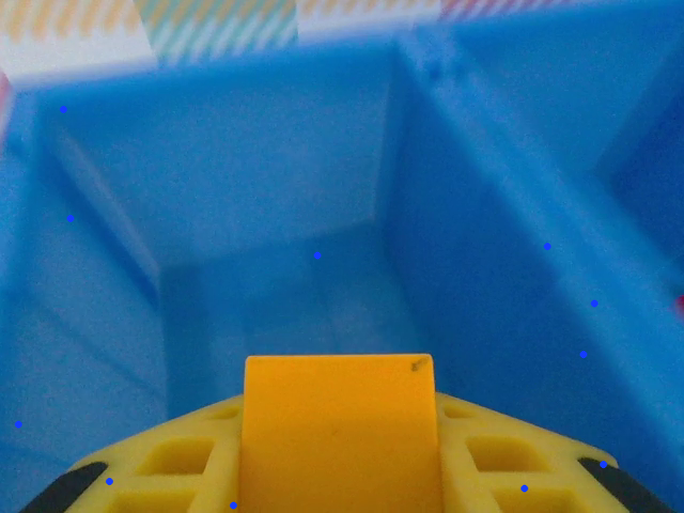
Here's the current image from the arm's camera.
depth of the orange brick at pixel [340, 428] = 0.065 meters
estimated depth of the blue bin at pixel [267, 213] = 0.213 meters
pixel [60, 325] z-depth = 0.131 meters
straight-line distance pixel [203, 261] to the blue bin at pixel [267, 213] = 0.048 meters
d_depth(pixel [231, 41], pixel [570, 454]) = 0.189 meters
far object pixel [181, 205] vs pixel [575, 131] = Pixel [575, 131]
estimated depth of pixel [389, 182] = 0.204 meters
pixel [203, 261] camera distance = 0.230 meters
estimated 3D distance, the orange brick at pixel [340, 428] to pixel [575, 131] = 0.231 meters
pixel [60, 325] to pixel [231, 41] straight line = 0.196 meters
